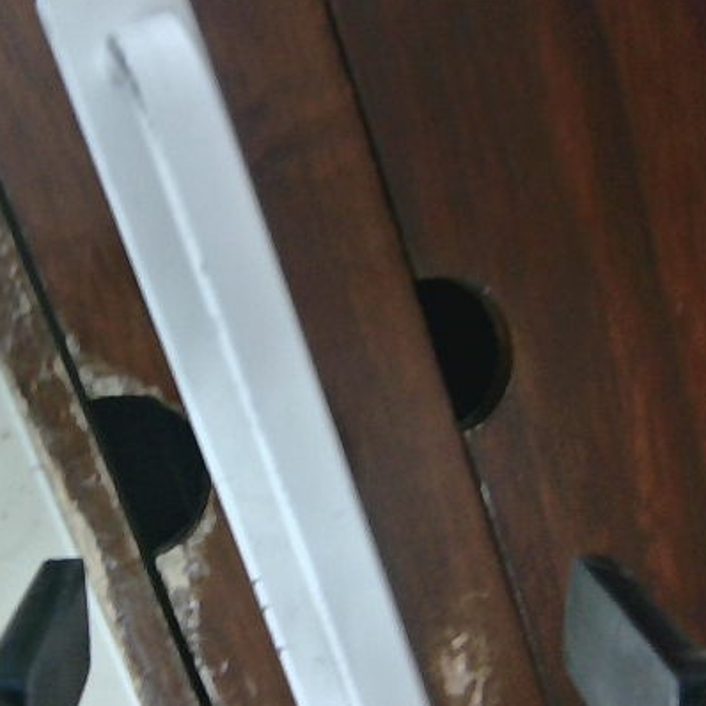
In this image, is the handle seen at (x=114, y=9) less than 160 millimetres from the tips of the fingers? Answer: yes
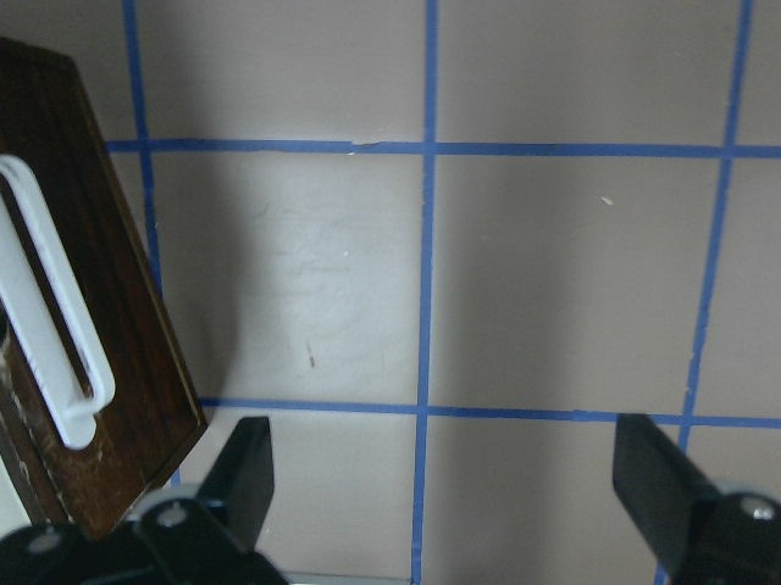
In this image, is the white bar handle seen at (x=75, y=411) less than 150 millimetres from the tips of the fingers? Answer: no
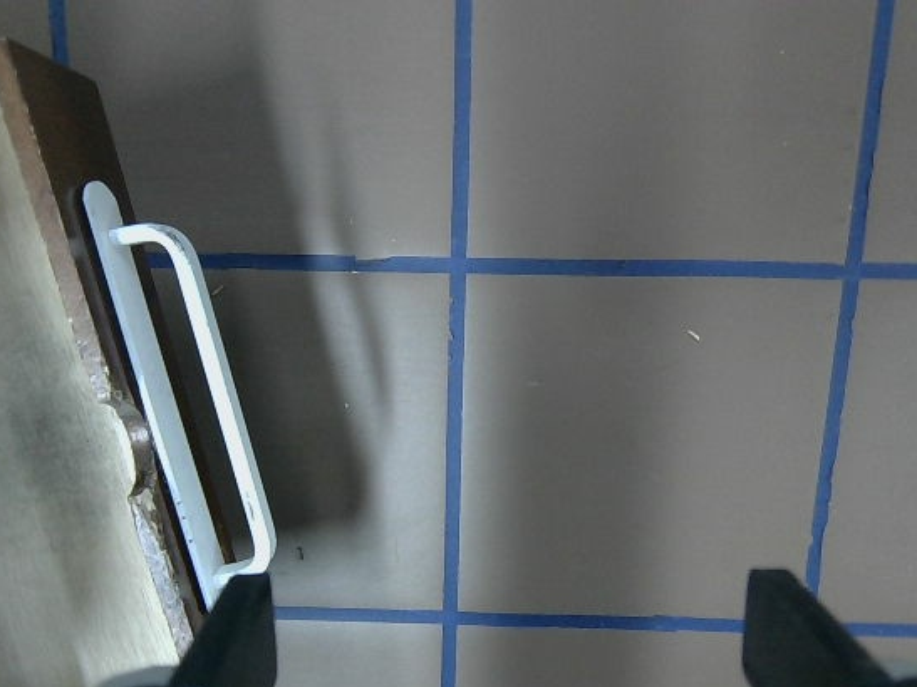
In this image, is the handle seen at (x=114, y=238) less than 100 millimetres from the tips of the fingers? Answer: no
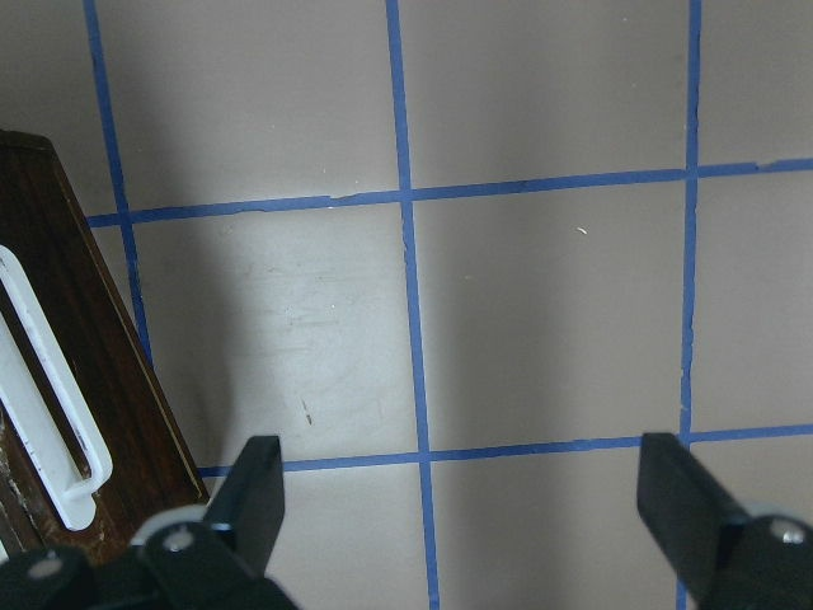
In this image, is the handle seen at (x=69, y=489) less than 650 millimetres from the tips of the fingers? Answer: yes
